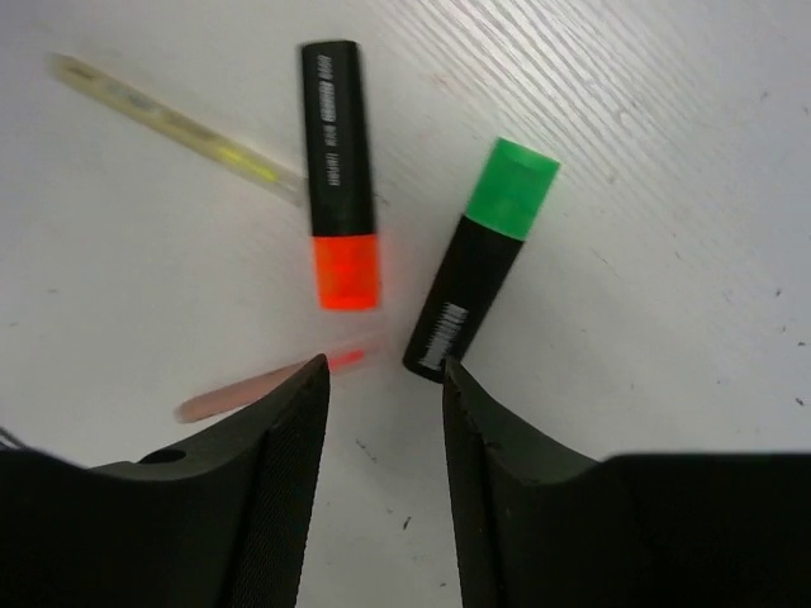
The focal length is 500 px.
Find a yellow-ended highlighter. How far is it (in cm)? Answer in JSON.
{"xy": [74, 72], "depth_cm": 20.8}
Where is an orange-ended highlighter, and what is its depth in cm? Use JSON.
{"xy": [338, 167], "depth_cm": 19.5}
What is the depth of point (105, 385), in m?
0.265
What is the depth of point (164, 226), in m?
0.229
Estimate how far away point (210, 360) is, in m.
0.249
